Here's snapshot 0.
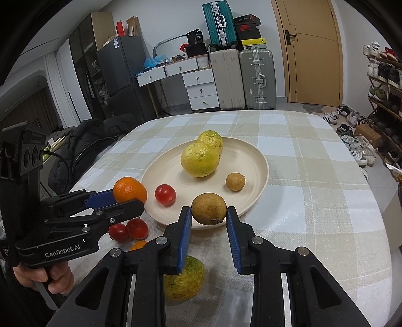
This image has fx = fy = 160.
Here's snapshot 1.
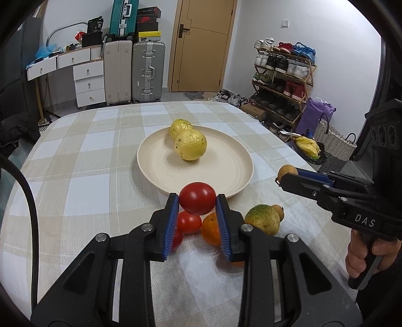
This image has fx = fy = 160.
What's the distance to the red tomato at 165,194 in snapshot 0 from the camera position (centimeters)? 20.2
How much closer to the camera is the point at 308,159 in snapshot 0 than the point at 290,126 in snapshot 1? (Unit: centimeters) 133.2
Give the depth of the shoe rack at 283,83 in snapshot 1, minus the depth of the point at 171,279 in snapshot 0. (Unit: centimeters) 143.9
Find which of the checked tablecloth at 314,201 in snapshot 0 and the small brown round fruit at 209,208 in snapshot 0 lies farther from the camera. checked tablecloth
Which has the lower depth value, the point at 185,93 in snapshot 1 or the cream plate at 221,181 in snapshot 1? cream plate at 221,181 in snapshot 1
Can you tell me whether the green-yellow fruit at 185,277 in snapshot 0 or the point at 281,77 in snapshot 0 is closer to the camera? green-yellow fruit at 185,277 in snapshot 0
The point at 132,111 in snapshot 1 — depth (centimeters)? 50.4
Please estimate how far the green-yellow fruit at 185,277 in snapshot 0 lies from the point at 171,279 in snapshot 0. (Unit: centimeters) 1.2
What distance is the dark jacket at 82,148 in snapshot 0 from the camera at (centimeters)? 58.8
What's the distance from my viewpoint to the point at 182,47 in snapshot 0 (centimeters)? 145.9
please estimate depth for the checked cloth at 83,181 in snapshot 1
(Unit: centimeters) 24.1
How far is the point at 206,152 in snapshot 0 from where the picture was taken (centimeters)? 21.8
